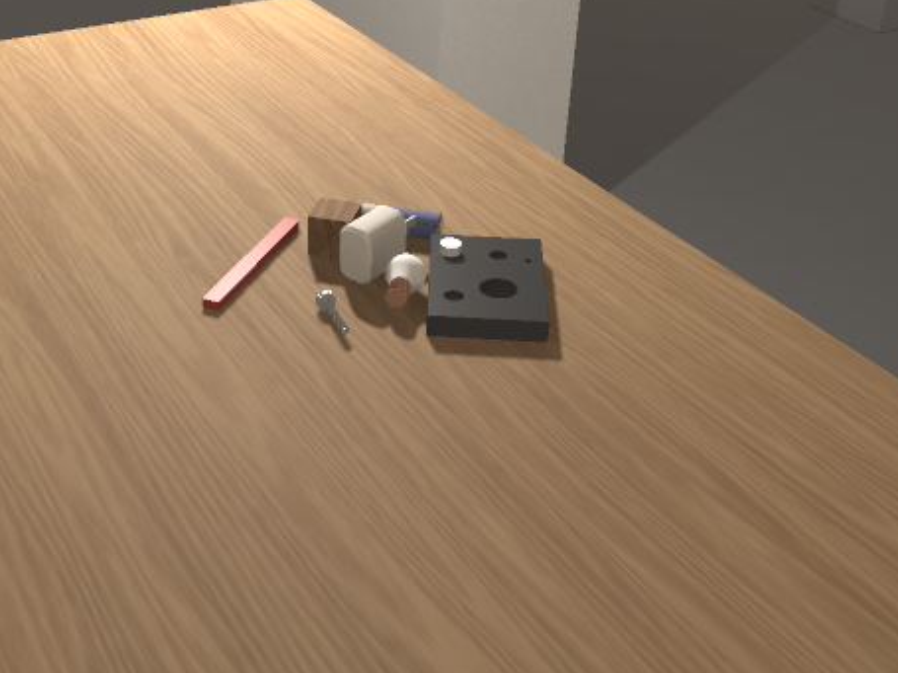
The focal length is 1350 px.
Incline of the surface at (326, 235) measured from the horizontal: 90°
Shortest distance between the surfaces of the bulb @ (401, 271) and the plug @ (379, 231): 0.006 m
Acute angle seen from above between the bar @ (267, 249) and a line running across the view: 71°
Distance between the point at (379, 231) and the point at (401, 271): 0.031 m
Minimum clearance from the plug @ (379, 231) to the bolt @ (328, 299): 0.029 m
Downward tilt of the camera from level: 32°
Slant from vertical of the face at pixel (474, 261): 90°
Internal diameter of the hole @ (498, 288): 0.024 m
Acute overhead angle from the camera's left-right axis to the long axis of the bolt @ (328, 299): 67°
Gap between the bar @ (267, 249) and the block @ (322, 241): 0.017 m
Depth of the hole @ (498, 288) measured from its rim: 0.008 m
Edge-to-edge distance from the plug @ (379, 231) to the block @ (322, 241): 0.006 m
